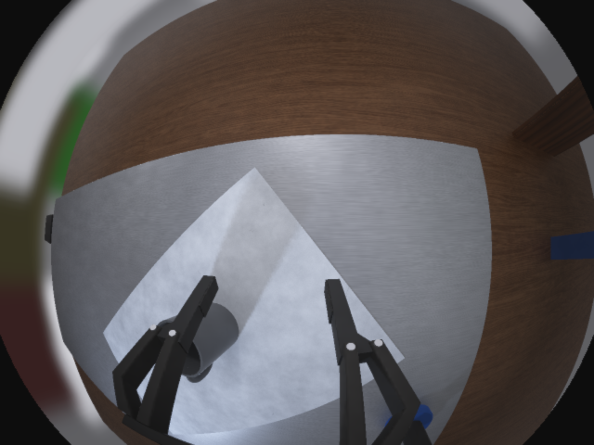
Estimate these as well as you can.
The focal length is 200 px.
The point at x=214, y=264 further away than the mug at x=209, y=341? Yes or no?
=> Yes
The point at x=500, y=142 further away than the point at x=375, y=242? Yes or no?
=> Yes
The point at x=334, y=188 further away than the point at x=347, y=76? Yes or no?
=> No
